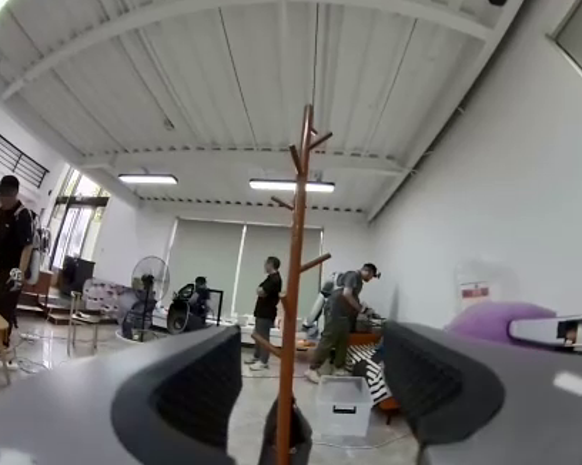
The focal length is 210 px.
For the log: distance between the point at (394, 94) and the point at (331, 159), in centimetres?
Approx. 111.9cm
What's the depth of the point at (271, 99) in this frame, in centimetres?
Approx. 192.0cm
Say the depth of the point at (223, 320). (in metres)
Approx. 4.042m
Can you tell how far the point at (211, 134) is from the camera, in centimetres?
Approx. 249.7cm
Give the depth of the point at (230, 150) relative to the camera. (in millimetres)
Approx. 2751mm
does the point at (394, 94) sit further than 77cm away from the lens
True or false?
True
